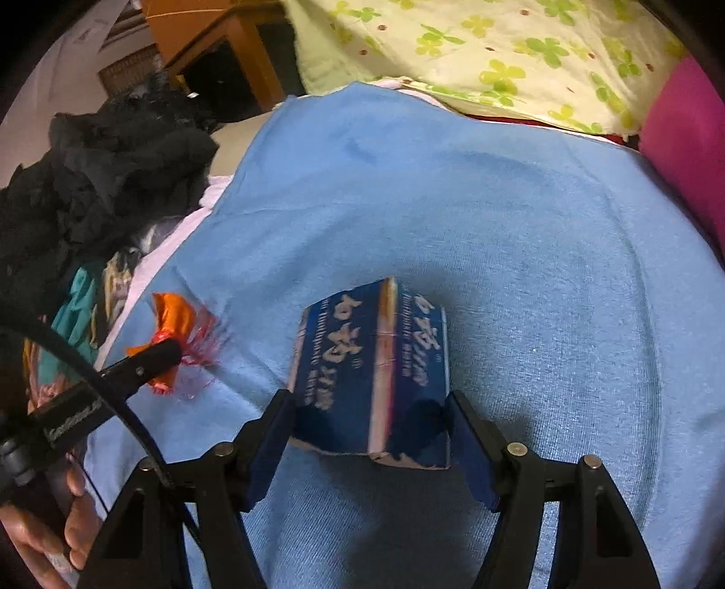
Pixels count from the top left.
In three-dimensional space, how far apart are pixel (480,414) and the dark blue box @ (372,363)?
Approx. 6.0 centimeters
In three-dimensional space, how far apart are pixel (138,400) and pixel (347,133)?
Approx. 42.0 centimeters
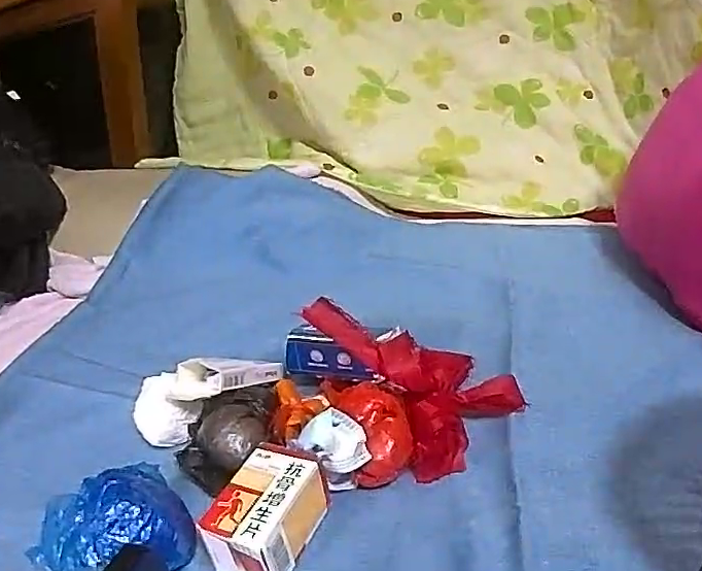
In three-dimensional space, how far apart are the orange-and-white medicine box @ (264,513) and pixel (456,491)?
Approx. 13.9 centimeters
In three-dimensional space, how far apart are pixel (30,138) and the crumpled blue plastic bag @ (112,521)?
Approx. 89.9 centimeters
